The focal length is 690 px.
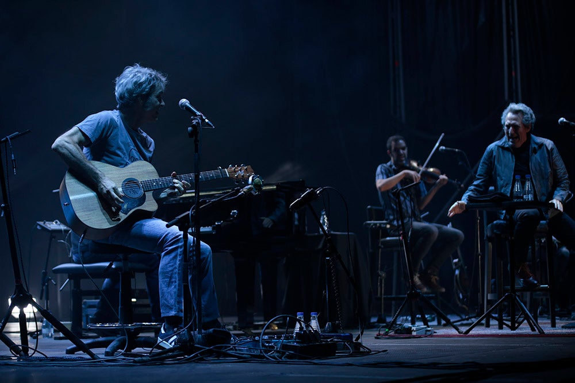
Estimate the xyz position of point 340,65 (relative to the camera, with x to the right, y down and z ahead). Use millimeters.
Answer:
(695, -1671, 9062)

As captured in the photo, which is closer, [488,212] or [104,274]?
[104,274]

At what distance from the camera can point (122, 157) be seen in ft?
13.6

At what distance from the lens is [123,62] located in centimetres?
805

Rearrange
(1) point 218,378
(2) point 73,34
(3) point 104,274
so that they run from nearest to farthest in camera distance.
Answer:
(1) point 218,378, (3) point 104,274, (2) point 73,34

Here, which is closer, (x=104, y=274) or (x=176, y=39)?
(x=104, y=274)

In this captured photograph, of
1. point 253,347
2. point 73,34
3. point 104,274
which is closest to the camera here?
point 253,347

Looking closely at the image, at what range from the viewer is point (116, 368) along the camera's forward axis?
117 inches

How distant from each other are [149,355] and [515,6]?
21.5 feet

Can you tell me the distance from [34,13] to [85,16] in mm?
576

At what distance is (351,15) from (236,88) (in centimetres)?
179

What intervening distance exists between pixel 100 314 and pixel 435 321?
3364 mm

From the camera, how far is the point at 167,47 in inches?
332

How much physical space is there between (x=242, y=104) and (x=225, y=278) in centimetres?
228

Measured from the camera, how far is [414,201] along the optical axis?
688cm

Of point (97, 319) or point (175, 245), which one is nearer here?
point (175, 245)

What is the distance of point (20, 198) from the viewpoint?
766cm

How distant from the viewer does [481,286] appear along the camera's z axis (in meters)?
6.38

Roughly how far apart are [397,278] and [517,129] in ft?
11.3

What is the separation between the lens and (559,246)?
22.9 feet

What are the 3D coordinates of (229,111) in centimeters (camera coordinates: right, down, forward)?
(-76, -104, 890)

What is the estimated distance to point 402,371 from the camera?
257cm

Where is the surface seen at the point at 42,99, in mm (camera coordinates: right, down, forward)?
(-2728, -1032, 7652)
